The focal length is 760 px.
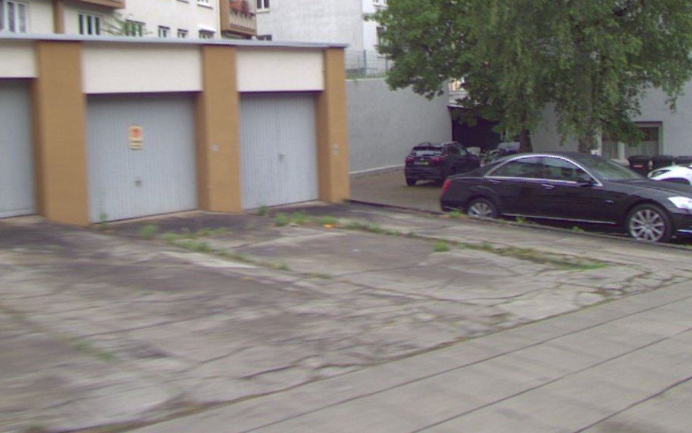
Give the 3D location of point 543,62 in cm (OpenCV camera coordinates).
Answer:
(485, -369, 1934)

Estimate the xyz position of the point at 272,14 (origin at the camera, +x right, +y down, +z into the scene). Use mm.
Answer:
(-4664, -12382, 47496)

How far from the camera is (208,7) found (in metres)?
35.9

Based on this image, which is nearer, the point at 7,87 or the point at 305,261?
the point at 305,261

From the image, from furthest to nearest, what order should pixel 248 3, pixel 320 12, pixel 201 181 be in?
pixel 320 12 → pixel 248 3 → pixel 201 181

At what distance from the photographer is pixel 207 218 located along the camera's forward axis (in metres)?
12.5

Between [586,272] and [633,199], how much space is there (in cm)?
475

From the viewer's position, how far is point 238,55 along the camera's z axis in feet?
46.4

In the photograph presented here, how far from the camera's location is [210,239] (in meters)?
10.4

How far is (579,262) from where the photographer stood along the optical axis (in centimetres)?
950

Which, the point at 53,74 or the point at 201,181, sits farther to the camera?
the point at 201,181

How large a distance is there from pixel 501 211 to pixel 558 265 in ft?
18.1

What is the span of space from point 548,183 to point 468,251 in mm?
4387

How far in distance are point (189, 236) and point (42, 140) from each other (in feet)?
10.6

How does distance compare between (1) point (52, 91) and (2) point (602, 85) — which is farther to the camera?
(2) point (602, 85)

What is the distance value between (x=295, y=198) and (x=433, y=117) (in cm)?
2701

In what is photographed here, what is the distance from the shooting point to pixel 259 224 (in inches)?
468

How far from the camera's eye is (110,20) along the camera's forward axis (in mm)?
27758

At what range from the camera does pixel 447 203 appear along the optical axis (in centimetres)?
1525

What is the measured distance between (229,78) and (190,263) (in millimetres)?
6493

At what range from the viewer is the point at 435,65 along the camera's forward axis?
22.7m

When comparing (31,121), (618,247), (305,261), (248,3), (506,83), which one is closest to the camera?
(305,261)

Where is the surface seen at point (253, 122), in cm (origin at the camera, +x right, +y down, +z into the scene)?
(-184, -179, 1489)
